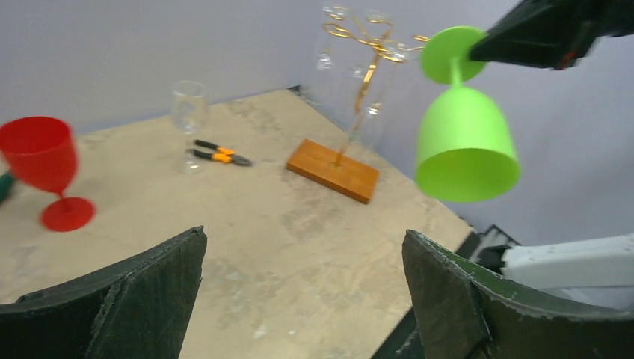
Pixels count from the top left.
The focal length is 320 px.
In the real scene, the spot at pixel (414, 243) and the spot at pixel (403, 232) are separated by twenty-four inches, point to point.
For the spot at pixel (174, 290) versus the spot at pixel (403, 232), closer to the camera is the spot at pixel (174, 290).
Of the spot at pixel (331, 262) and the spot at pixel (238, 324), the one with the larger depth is the spot at pixel (331, 262).
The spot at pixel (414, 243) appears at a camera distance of five inches.
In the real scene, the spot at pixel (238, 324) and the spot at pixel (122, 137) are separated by nineteen inches, point to point.
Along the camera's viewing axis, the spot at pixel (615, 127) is twenty-three inches out.
